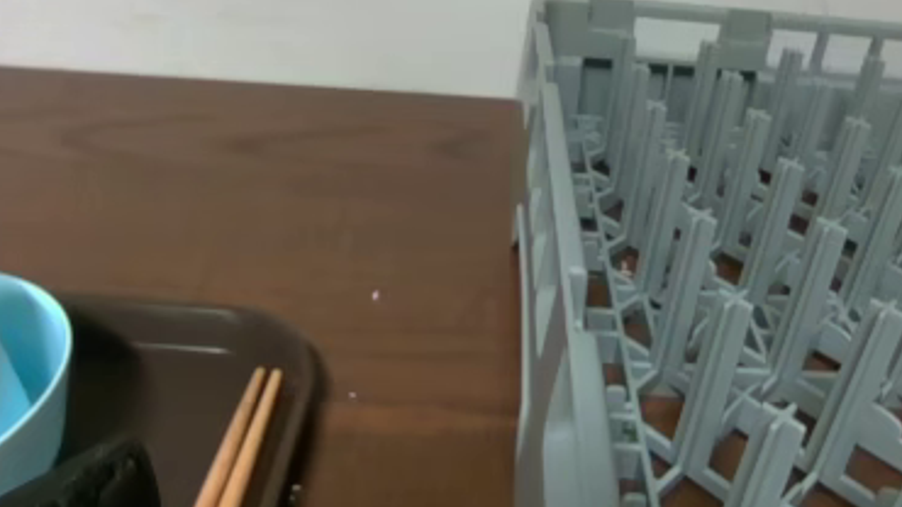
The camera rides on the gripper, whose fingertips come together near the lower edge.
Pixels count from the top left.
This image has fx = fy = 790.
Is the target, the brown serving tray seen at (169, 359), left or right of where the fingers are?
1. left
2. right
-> 1
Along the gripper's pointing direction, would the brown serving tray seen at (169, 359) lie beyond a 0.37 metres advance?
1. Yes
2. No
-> 2
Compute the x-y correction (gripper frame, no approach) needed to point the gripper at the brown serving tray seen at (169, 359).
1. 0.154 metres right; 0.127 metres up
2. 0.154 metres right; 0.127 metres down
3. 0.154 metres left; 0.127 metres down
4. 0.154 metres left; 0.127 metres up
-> 3
